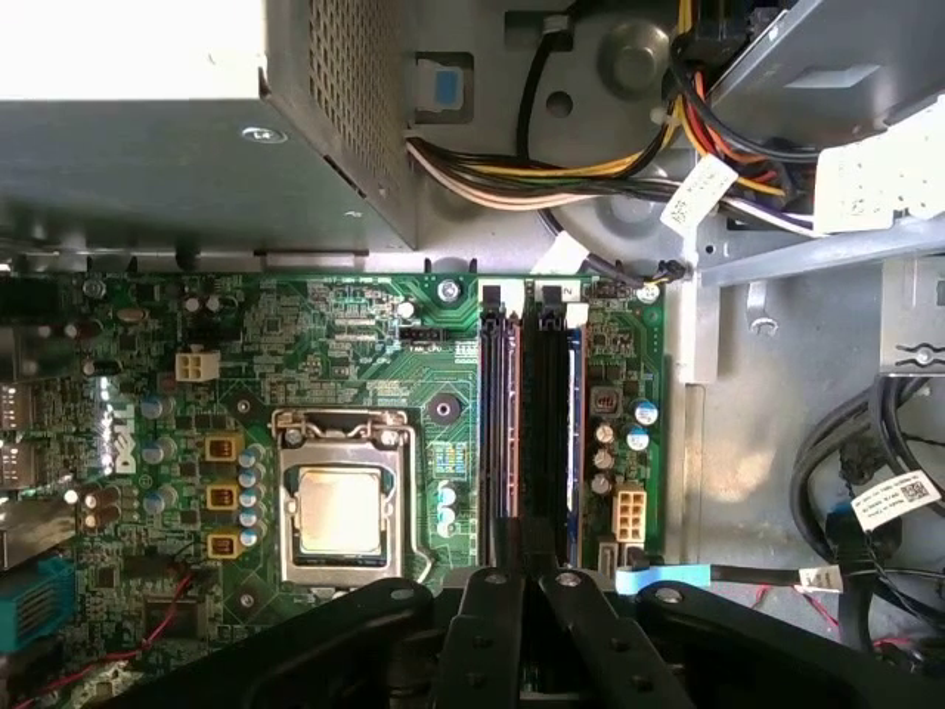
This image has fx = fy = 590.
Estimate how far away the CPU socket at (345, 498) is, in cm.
21.9
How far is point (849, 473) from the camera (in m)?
0.215
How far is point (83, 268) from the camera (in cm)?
22.0
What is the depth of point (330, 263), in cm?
21.7
